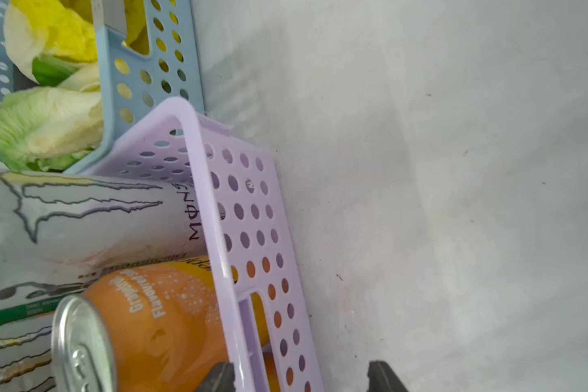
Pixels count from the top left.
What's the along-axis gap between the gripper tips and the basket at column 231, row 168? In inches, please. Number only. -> 2.9
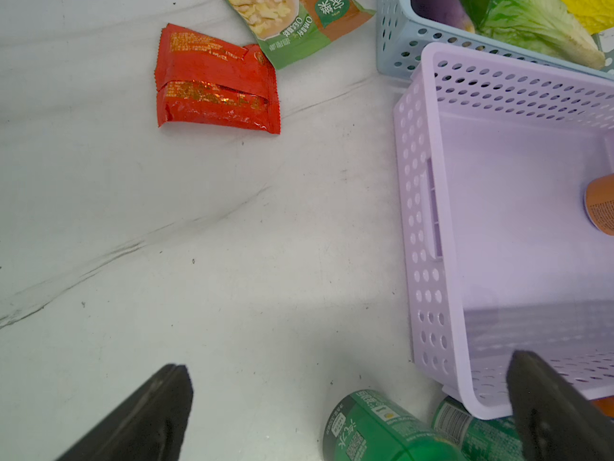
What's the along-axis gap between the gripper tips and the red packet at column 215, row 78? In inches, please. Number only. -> 8.2
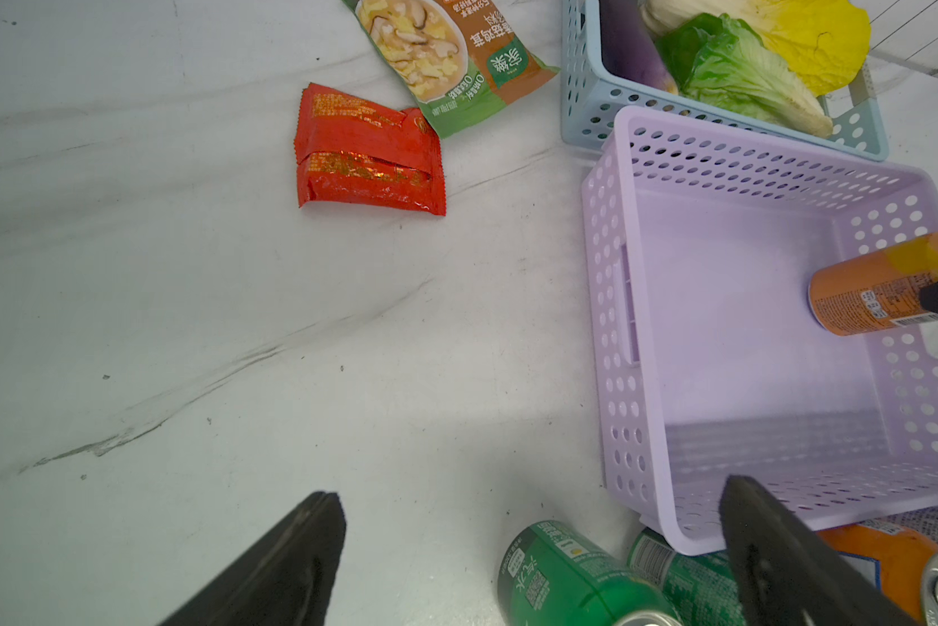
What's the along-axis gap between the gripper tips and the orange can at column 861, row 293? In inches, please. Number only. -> 8.8
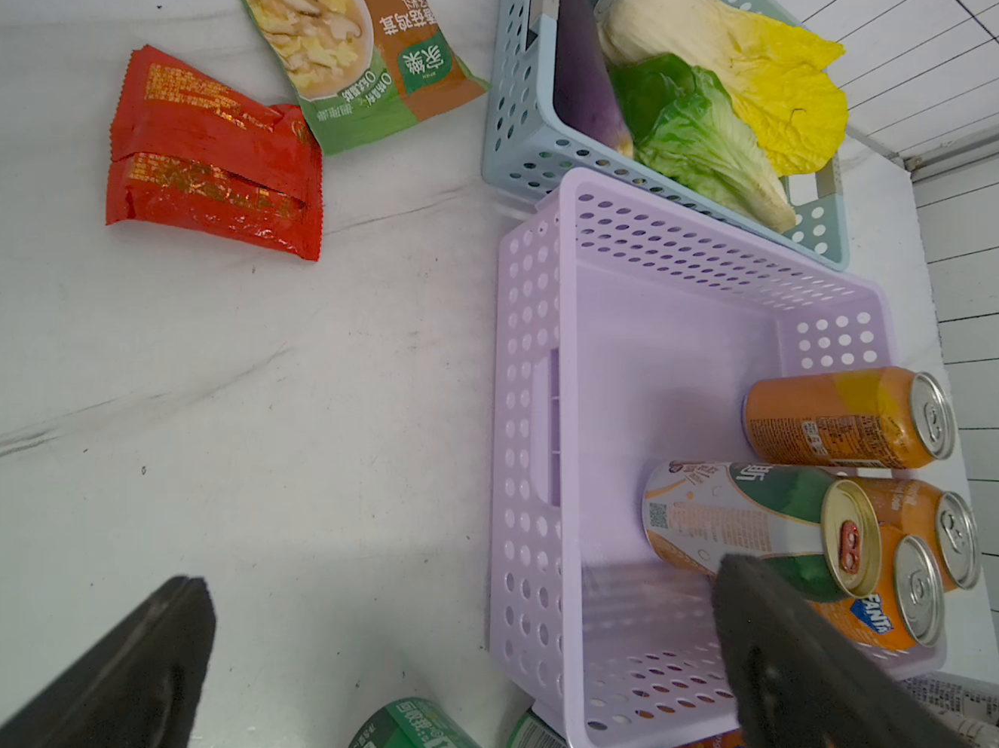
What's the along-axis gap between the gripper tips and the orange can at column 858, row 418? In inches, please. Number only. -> 8.0
